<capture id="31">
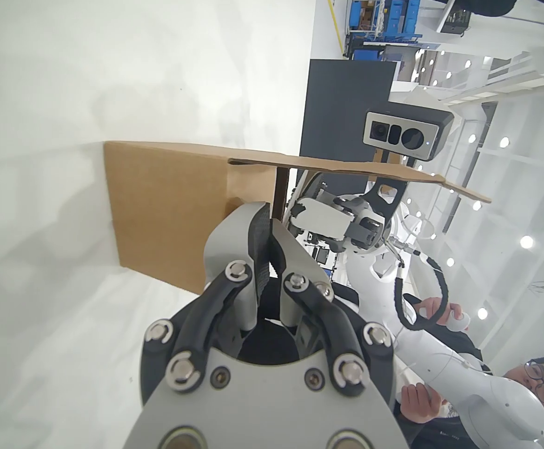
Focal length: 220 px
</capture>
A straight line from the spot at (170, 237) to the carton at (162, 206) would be 0.018 meters long.
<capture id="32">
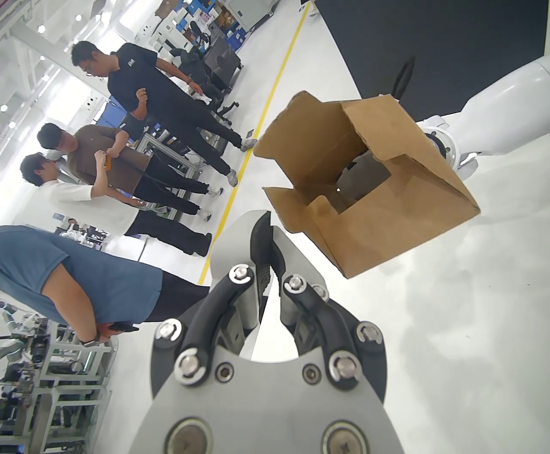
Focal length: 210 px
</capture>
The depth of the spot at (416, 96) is 0.950 meters.
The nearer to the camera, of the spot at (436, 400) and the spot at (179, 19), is the spot at (436, 400).
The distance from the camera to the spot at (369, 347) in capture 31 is 0.072 meters.
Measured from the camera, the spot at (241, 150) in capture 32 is 2.536 meters away.
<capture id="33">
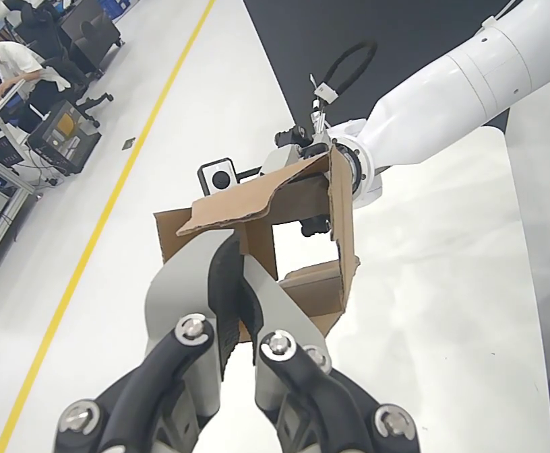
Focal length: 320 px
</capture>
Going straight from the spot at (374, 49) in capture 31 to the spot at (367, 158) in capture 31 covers 7.496 meters.
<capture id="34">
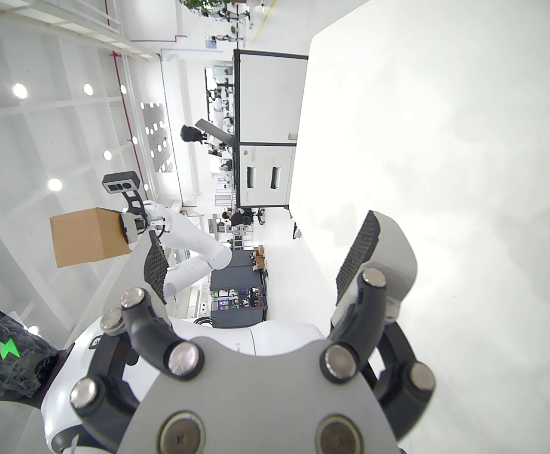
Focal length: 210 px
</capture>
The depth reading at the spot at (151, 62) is 6.615 meters.
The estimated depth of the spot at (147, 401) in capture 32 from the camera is 1.957 meters.
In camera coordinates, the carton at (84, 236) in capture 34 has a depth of 0.310 meters.
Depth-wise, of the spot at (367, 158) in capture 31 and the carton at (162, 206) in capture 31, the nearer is the carton at (162, 206) in capture 31.
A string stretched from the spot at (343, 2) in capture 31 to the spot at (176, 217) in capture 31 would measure 6.468 meters.
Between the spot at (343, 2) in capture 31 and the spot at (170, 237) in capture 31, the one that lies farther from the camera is the spot at (343, 2) in capture 31.
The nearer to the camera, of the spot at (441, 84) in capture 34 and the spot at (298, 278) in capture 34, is the spot at (441, 84) in capture 34.
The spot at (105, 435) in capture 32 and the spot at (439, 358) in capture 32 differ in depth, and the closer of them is the spot at (439, 358) in capture 32.
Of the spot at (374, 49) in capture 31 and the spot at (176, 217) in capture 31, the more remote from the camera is the spot at (374, 49) in capture 31.
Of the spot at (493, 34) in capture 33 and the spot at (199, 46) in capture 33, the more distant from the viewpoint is the spot at (199, 46) in capture 33.
